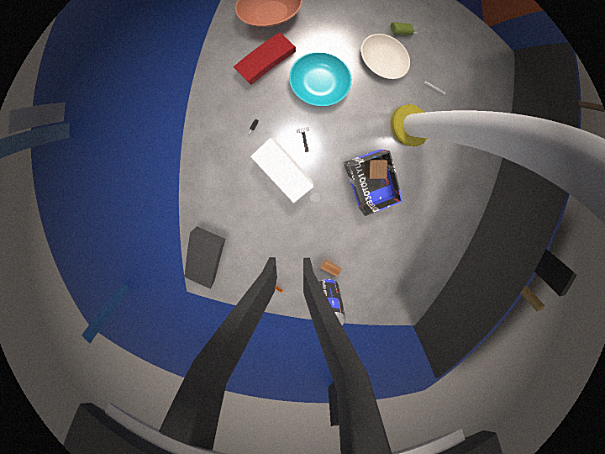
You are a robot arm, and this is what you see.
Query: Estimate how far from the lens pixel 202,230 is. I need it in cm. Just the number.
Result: 44.5
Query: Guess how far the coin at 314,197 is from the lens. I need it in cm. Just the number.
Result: 41.7
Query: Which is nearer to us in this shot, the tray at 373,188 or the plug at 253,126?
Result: plug
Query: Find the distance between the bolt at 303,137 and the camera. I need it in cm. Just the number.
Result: 35.4
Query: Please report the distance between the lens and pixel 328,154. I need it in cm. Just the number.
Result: 38.1
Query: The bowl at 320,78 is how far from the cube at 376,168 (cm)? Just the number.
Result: 20.6
